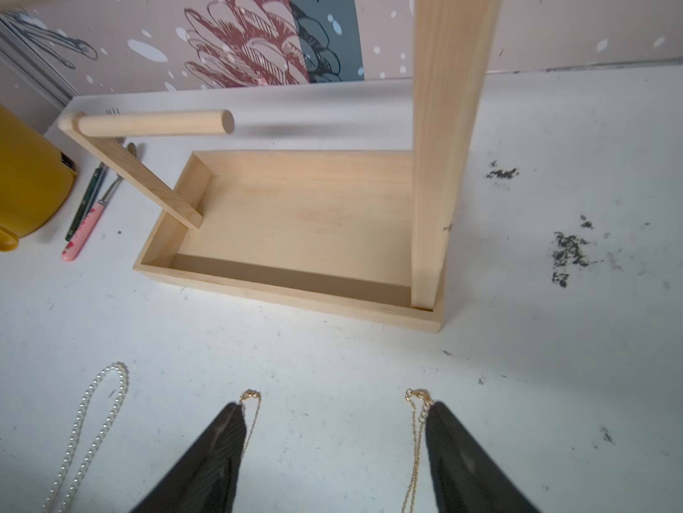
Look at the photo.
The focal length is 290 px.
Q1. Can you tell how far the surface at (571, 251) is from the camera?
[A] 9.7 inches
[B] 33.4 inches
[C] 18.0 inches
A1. [A]

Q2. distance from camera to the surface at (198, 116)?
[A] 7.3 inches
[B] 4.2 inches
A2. [A]

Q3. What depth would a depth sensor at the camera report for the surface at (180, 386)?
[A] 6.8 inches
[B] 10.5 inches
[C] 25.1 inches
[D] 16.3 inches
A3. [B]

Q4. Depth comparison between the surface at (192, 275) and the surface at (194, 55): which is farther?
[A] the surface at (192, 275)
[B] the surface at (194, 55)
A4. [B]

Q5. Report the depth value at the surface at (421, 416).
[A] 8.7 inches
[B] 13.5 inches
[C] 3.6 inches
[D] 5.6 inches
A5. [A]

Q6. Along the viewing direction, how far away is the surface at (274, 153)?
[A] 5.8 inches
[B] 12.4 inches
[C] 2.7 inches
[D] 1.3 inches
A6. [B]

